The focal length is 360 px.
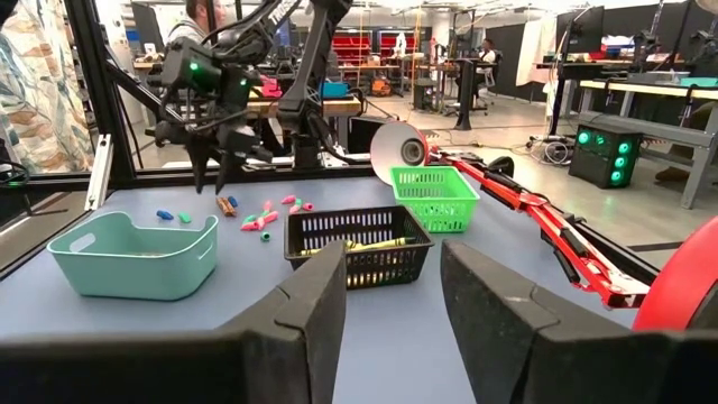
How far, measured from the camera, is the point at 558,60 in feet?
11.337

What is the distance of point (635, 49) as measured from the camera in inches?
128.13

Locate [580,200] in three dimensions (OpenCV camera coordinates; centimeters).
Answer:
(178.6, -2.7, 289.4)

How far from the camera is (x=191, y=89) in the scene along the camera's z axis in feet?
1.755

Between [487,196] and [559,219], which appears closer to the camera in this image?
[559,219]

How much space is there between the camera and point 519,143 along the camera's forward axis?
13.014 feet

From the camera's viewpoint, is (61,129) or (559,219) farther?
(61,129)

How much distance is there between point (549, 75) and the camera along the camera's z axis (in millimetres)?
3748

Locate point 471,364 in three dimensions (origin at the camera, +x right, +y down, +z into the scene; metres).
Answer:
(0.027, 0.037, 0.084)

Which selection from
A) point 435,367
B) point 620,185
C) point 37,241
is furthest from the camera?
point 620,185

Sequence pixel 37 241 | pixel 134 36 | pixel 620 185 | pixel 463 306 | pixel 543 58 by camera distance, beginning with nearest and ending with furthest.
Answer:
pixel 463 306 → pixel 37 241 → pixel 134 36 → pixel 620 185 → pixel 543 58

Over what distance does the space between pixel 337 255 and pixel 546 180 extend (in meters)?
3.707

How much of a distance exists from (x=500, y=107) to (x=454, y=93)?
718mm

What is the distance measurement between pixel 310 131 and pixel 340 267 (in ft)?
2.158

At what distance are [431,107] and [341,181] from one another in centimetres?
415.7

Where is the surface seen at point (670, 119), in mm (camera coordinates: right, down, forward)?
(2691, -723, 3100)

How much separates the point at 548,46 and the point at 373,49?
193.9cm

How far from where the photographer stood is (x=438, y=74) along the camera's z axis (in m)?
4.406

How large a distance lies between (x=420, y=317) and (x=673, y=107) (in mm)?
3887

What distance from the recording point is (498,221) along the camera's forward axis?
1.825 feet

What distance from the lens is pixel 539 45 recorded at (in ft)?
13.155

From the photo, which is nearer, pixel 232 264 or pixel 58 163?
pixel 232 264

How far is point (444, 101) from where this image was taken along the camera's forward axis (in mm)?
4544
